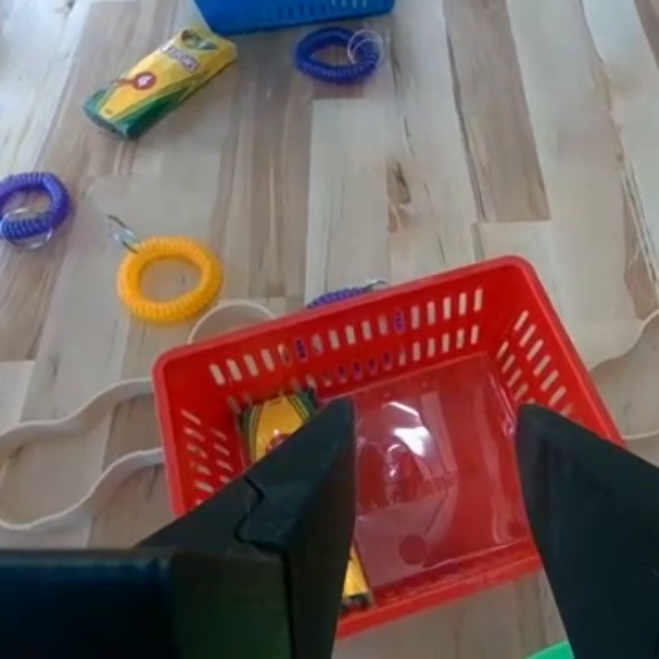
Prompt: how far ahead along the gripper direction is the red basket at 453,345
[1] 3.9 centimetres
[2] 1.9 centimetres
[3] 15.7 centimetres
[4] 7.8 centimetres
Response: 3

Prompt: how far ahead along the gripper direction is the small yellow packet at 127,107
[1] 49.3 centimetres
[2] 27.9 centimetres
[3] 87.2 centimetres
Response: 2

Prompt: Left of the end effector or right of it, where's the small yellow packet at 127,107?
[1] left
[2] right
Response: 1

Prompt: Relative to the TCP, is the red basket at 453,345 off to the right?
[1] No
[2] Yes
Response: 2

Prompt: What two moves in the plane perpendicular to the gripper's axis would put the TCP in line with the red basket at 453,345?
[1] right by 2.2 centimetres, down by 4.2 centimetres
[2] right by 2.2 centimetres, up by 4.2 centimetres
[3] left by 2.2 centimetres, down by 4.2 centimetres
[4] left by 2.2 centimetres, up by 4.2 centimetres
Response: 1

